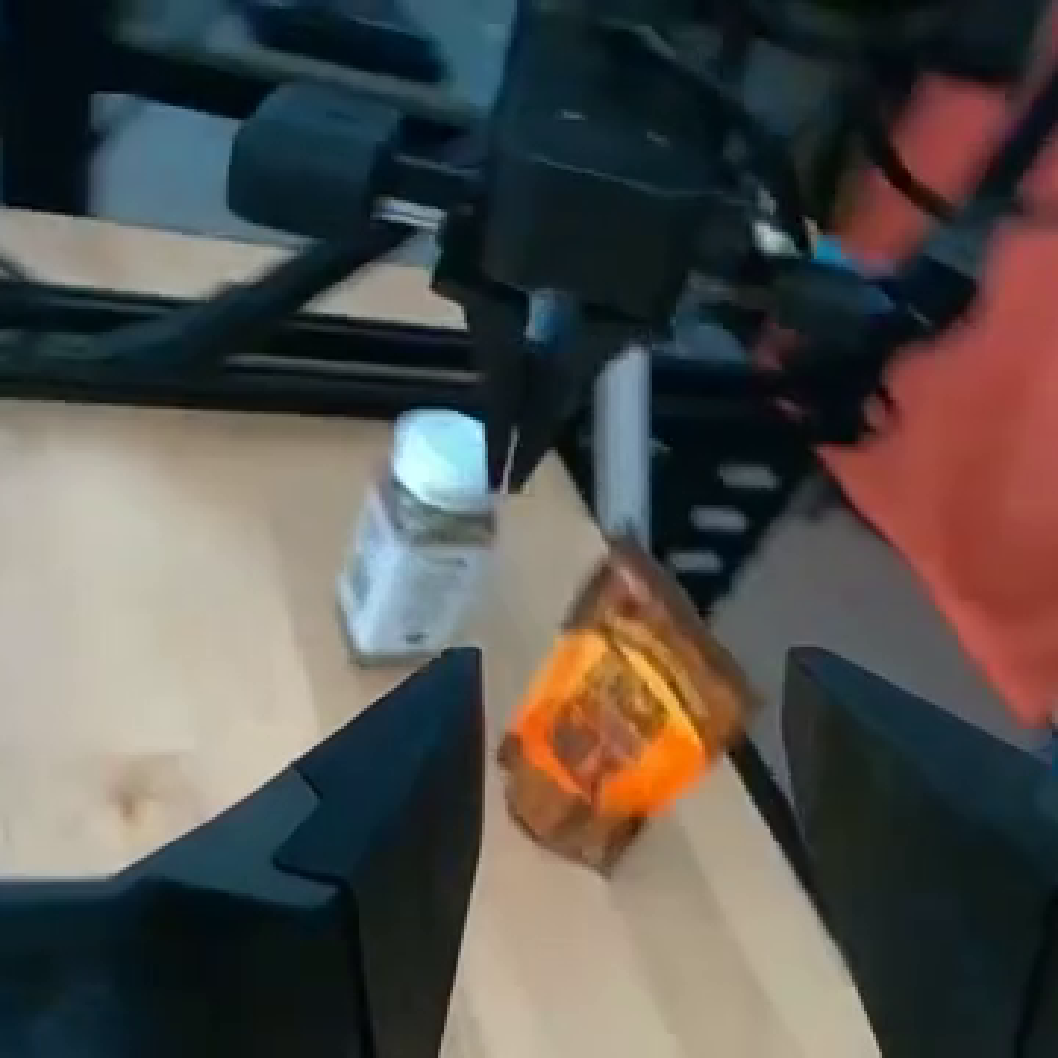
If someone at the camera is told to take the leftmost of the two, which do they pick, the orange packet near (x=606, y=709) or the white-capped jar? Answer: the white-capped jar
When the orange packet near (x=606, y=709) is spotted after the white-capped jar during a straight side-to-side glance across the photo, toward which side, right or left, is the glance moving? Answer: right
